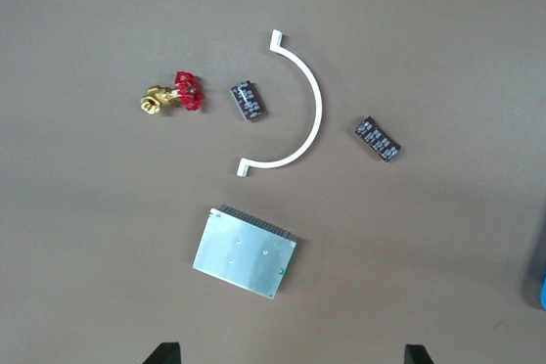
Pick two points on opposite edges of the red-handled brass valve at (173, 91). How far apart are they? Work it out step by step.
Actual size ≈ 7.1 cm
Edges: (147, 94), (200, 89)
Size in the image = sqrt((200 - 147)^2 + (94 - 89)^2) = 53 px
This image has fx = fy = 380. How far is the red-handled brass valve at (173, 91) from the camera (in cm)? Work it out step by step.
Distance = focal length * actual size / size in the image = 380 * 7.1 / 53 = 50.9 cm
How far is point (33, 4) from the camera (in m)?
0.512
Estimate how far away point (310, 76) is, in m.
0.499
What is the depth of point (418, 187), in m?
0.549
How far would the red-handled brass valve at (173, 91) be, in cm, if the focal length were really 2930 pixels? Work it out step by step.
Distance = focal length * actual size / size in the image = 2930 * 7.1 / 53 = 392.5 cm
